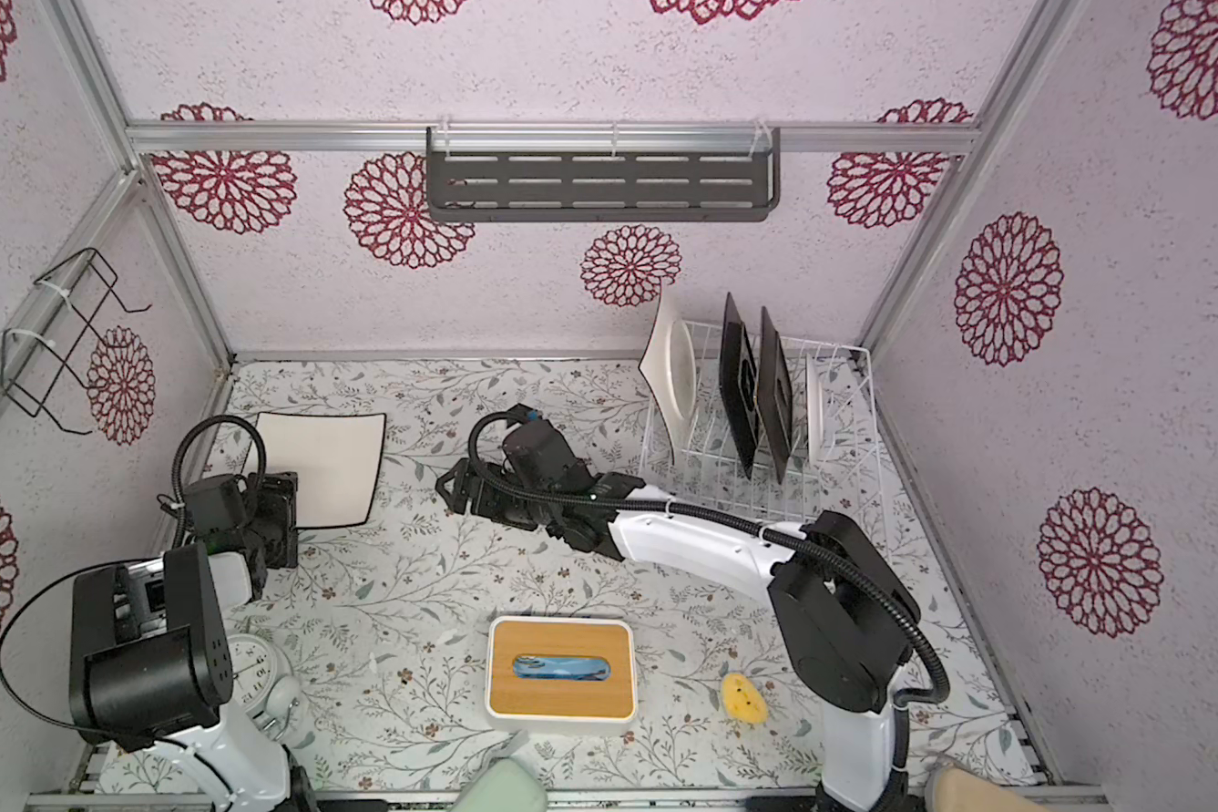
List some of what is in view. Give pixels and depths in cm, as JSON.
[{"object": "white square plate black rim", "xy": [668, 363], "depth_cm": 97.3}, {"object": "white wooden tissue box", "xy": [563, 670], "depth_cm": 85.8}, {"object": "small white round plate", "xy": [815, 395], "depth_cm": 99.8}, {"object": "yellow sponge piece", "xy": [738, 692], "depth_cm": 83.9}]
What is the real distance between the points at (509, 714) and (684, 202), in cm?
71.4
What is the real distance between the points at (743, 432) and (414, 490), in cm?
50.2
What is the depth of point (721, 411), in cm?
93.5
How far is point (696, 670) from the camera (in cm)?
88.0
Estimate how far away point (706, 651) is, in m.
0.900
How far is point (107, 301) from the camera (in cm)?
85.2
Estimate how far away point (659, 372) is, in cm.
95.1
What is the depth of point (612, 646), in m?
0.837
